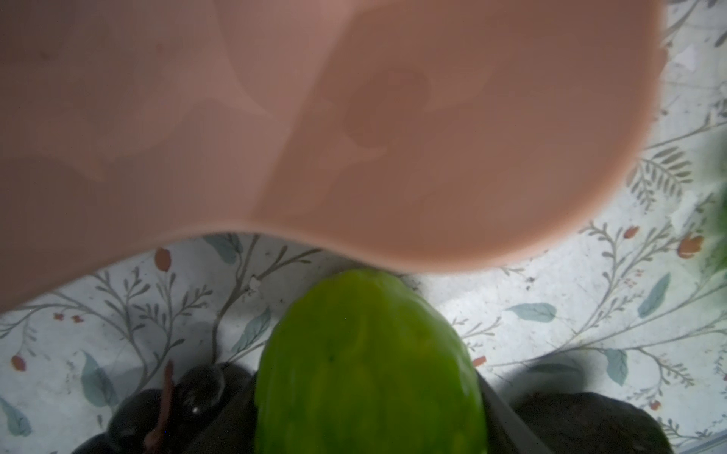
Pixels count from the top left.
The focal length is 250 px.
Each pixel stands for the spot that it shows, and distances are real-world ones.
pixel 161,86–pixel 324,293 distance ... 6.2 cm
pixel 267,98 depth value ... 5.1 cm
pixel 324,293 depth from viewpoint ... 8.1 cm
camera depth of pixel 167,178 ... 4.6 cm
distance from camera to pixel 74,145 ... 4.7 cm
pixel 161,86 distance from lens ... 5.3 cm
